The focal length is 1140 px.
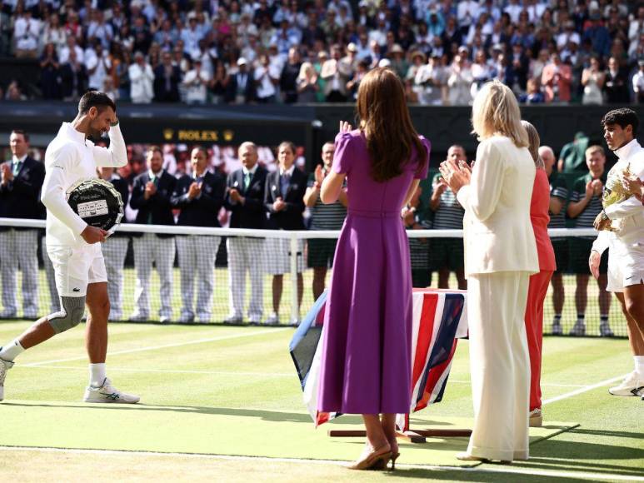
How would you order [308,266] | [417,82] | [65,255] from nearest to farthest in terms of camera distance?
[65,255], [308,266], [417,82]

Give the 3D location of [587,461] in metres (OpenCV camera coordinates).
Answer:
(1.67, 1.39, 7.19)

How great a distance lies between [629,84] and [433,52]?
546 centimetres

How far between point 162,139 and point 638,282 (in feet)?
67.9

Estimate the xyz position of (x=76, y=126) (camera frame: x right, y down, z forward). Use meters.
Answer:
(-2.00, -0.93, 9.30)

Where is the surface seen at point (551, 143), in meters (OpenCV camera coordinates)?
(5.41, -2.31, 27.00)

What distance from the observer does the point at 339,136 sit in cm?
676

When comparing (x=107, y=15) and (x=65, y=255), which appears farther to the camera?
(x=107, y=15)

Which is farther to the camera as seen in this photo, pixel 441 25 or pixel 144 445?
pixel 441 25

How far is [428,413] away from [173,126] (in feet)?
68.5

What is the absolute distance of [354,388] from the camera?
6738mm

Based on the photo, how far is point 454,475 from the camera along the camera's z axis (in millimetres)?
6668

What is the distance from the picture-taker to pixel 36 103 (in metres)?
29.5

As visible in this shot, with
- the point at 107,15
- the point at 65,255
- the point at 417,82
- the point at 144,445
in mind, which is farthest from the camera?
the point at 107,15

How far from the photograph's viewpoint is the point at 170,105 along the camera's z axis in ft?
96.3

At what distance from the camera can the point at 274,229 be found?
16719 mm

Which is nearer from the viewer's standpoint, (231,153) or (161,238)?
(161,238)

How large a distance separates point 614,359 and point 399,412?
21.2 feet

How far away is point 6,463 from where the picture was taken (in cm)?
685

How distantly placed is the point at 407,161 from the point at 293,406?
128 inches

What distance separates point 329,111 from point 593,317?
1322 cm

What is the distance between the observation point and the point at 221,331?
50.4 feet

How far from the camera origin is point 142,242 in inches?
663
